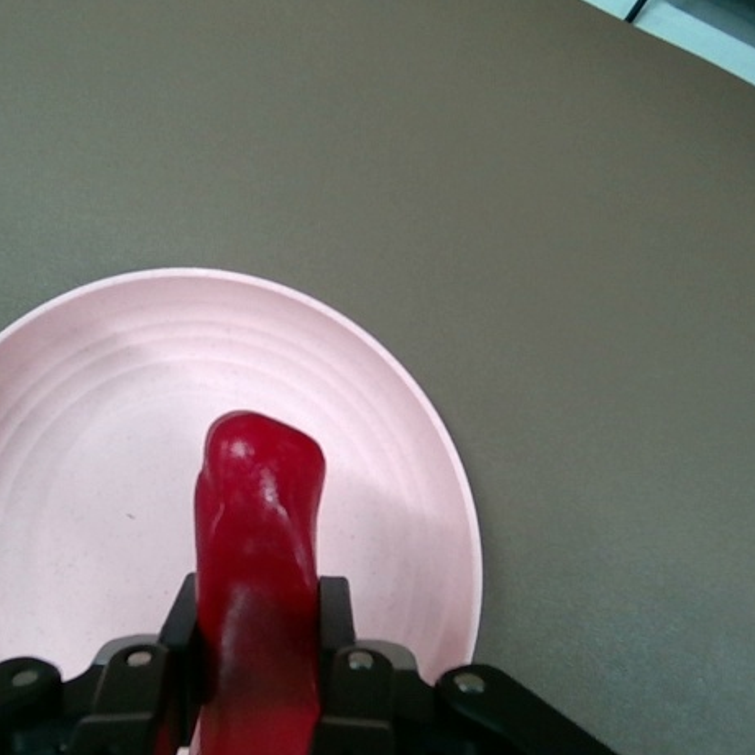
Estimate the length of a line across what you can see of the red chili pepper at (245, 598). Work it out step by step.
Real size ≈ 2.5 cm
Edges: (198, 597), (318, 600)
Size in pixels = √((318 - 198)² + (600 - 597)²) = 120 px
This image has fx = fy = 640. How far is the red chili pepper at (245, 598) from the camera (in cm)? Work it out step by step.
Depth = focal length × real size / size in pixels = 640 × 2.5 / 120 = 13.3 cm
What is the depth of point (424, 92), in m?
0.249
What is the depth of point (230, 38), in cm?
25.6
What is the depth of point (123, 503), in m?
0.230
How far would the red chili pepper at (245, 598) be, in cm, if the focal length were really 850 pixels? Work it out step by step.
Depth = focal length × real size / size in pixels = 850 × 2.5 / 120 = 17.7 cm
